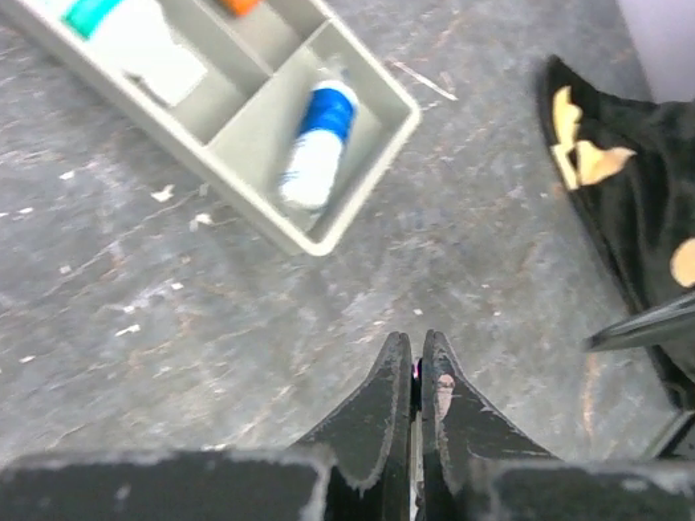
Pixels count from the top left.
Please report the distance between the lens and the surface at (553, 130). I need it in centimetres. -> 52.0
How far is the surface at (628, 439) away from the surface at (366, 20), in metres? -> 0.432
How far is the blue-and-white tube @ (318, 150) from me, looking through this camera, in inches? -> 13.9
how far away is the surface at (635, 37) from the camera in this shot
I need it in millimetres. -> 668
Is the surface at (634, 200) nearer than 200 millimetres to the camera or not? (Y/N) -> N
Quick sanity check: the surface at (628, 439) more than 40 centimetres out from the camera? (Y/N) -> Y
